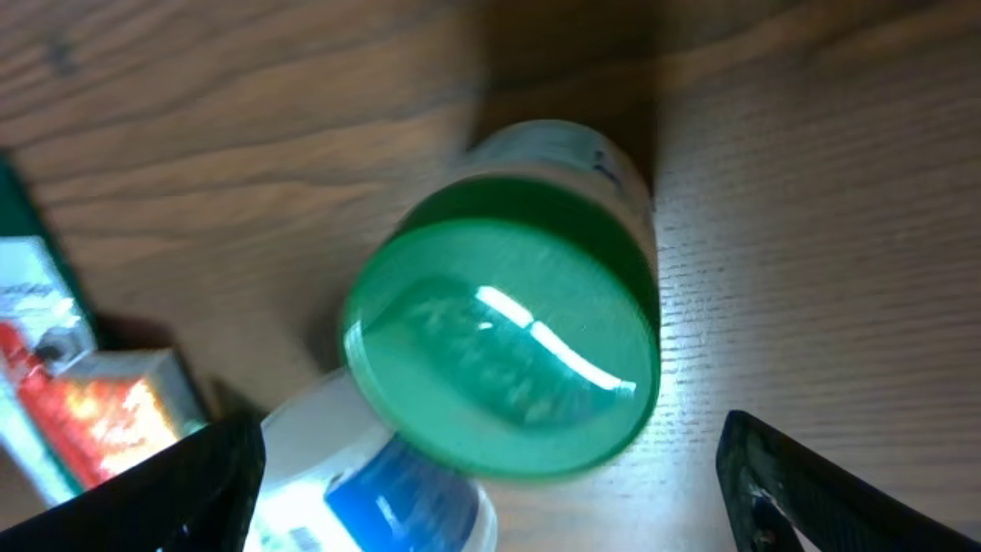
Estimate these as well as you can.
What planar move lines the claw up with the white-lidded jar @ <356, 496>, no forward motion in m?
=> The in-plane displacement between the gripper axis and the white-lidded jar @ <356, 496> amounts to 0.041 m left and 0.057 m down.
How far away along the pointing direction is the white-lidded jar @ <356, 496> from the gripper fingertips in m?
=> The forward distance from the fingertips along the gripper's axis to the white-lidded jar @ <356, 496> is 0.041 m.
